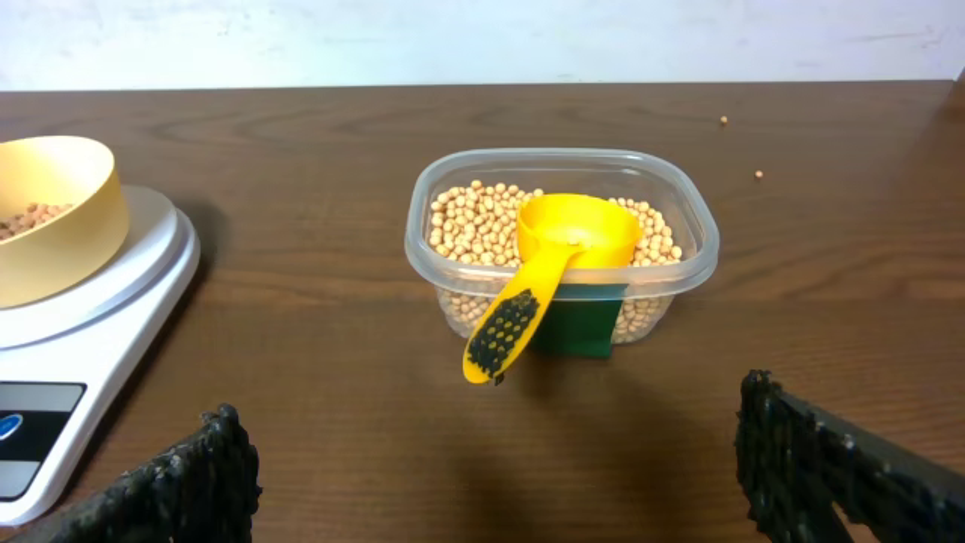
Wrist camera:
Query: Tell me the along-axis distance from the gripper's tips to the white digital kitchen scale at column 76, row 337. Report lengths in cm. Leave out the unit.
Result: 15.1
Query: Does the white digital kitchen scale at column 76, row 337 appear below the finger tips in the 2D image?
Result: no
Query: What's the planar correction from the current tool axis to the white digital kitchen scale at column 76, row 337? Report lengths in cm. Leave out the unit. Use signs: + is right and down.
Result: -21.9, 7.2
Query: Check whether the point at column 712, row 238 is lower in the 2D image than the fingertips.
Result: no
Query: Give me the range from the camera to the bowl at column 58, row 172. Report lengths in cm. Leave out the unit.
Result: 30.9
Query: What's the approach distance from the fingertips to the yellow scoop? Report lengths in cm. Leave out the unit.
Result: 18.7
